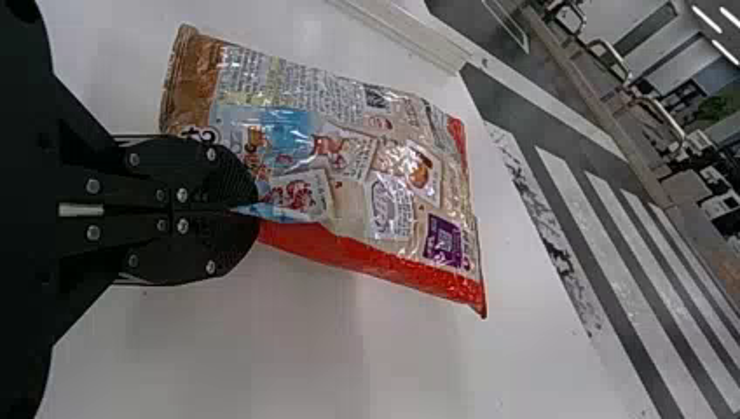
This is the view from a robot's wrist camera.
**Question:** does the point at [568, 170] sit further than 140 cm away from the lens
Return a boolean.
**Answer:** True

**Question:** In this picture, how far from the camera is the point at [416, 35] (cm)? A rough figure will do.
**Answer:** Roughly 61 cm.

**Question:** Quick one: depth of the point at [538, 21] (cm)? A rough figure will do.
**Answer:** Roughly 709 cm.

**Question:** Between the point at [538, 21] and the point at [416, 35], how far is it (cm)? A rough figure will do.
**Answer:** Roughly 783 cm.

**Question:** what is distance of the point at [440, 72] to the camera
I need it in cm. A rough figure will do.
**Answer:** Roughly 65 cm.

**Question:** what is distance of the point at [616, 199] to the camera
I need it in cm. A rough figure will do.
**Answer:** Roughly 403 cm.

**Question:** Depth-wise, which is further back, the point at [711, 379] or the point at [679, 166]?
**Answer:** The point at [679, 166].

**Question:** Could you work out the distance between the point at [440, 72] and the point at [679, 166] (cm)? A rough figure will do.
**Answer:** Roughly 697 cm.

